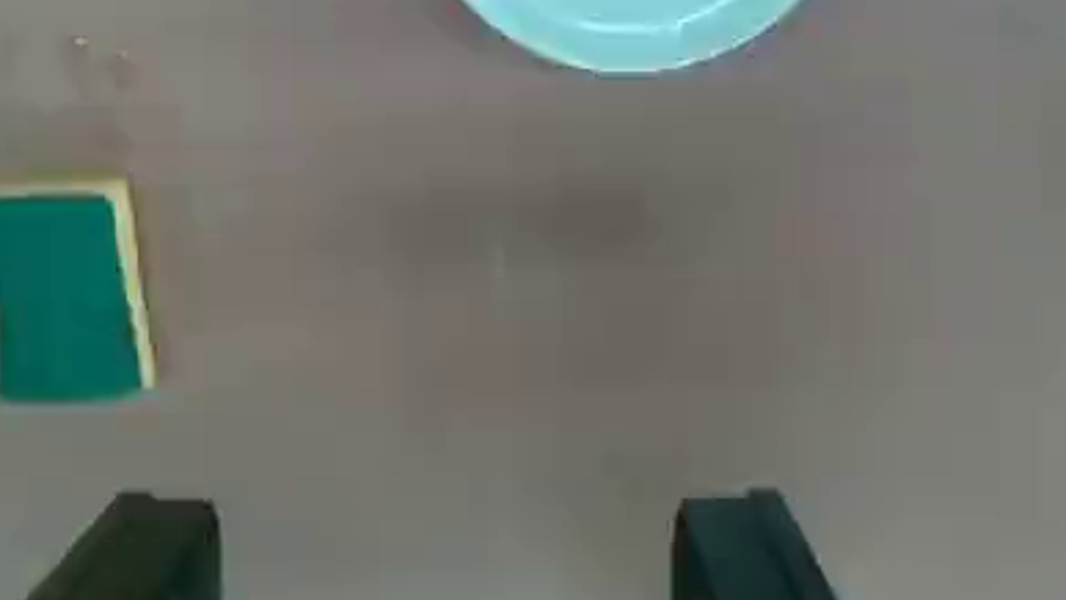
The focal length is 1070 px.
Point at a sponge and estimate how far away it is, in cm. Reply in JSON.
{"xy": [56, 243], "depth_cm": 46.2}
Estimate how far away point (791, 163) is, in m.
0.484
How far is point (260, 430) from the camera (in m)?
0.531
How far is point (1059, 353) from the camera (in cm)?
51.9
